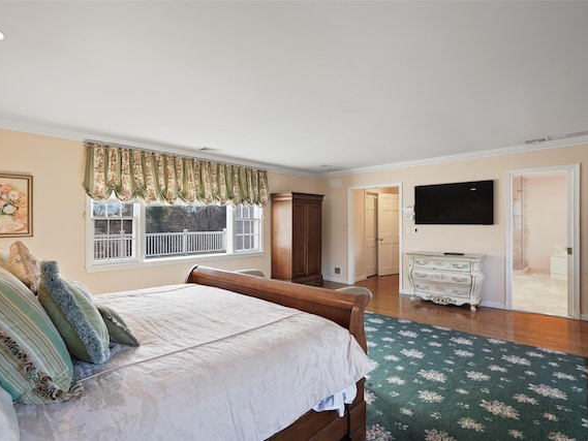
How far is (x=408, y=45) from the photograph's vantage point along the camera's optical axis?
2053mm

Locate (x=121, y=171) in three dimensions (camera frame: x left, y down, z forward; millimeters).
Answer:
(2314, -651, 4227)

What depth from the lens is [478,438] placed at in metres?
1.95

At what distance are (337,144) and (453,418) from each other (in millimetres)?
3426

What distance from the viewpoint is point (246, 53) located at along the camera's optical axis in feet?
6.99

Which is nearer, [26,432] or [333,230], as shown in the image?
[26,432]

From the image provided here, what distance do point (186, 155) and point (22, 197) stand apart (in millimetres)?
2100

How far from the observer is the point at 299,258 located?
617 centimetres

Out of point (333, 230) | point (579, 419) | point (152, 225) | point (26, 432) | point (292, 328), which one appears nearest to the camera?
point (26, 432)

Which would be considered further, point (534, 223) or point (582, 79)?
point (534, 223)

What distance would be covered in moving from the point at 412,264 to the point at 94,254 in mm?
4787

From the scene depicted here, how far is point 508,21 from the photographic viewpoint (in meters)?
1.82

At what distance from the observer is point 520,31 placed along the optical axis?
1.91m

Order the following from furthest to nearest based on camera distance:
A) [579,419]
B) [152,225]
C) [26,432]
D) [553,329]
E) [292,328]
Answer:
1. [152,225]
2. [553,329]
3. [579,419]
4. [292,328]
5. [26,432]

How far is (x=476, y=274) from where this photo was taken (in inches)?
186

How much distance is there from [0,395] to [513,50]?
308cm

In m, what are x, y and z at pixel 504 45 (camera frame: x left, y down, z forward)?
(-1.36, -1.13, 2.05)

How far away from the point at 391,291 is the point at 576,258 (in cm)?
279

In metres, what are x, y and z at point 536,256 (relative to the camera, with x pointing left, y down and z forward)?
(-6.38, 0.95, 8.35)

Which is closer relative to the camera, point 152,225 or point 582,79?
point 582,79

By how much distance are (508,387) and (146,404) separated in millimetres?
2732

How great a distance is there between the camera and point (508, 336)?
367 cm

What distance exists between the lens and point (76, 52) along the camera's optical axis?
2.10 meters
